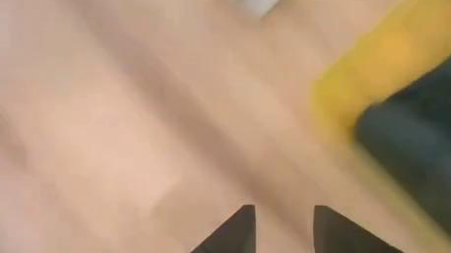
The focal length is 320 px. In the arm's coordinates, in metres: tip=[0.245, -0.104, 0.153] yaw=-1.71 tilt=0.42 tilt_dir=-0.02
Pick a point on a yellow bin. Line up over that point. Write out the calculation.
Yellow bin: pixel (388, 64)
Where the gripper would land: (280, 196)
Gap right in the picture ≈ 0.093 m
Gap up in the picture ≈ 0.115 m
Picture right, in the arm's axes = (cos(yaw), sin(yaw)) = (cos(-1.71), sin(-1.71)) = (-0.139, -0.990)
Picture up, in the arm's axes = (-sin(yaw), cos(yaw)) = (0.990, -0.139)
Move = gap right · picture right + gap up · picture up = 0.093 · (-0.139, -0.990) + 0.115 · (0.990, -0.139) = (0.101, -0.108) m
Target = tip + move = (0.245, -0.104) + (0.101, -0.108) = (0.346, -0.212) m
Length of the move = √(0.101² + (-0.108)²) = 0.148 m
Already lined up (within 0.02 m)? 0.148 ≥ 0.02, so no
